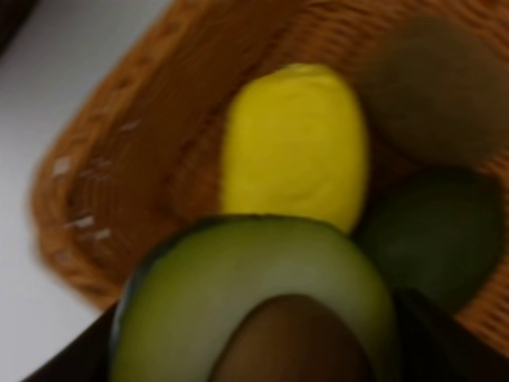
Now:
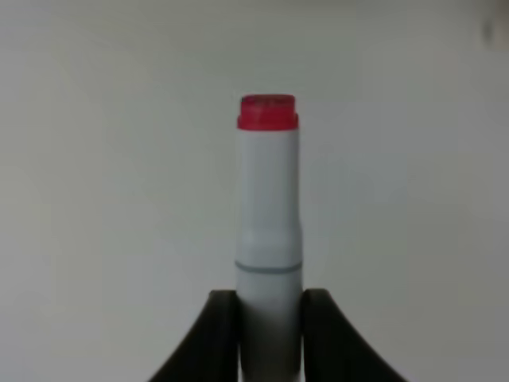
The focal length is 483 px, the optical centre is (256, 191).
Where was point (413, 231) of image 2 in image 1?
out of view
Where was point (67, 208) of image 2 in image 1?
out of view
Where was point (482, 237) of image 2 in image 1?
out of view
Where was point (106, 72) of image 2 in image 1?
out of view
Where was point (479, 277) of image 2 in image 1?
out of view
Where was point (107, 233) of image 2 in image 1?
out of view
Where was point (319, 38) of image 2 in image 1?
out of view
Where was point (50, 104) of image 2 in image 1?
out of view
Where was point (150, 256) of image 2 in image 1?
out of view
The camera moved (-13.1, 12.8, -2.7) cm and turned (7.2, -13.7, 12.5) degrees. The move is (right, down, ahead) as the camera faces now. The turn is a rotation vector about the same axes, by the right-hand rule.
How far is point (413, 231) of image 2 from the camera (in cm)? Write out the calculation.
In image 1: out of view, so can't triangulate
Estimated depth ≈ 28.1 cm
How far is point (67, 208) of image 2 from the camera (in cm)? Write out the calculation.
In image 1: out of view, so can't triangulate
Estimated depth ≈ 32.2 cm
